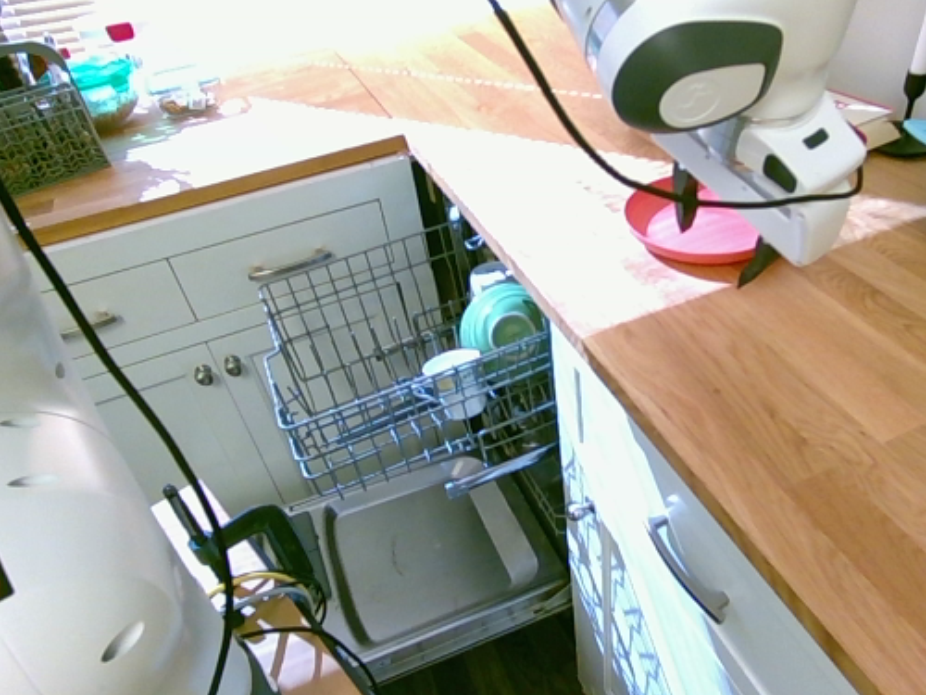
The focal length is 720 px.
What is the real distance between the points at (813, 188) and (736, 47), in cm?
13.5
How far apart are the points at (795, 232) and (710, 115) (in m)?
0.15
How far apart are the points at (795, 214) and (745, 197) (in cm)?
5.5
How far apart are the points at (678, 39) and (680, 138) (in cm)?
21.7
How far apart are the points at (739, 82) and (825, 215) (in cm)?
14.7
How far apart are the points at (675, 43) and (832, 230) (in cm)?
22.4
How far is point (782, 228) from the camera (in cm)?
59.4
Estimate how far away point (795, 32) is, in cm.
46.0
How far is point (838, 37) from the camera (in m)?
0.48
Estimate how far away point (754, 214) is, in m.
0.61
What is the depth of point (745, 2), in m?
0.44
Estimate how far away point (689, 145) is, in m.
0.64
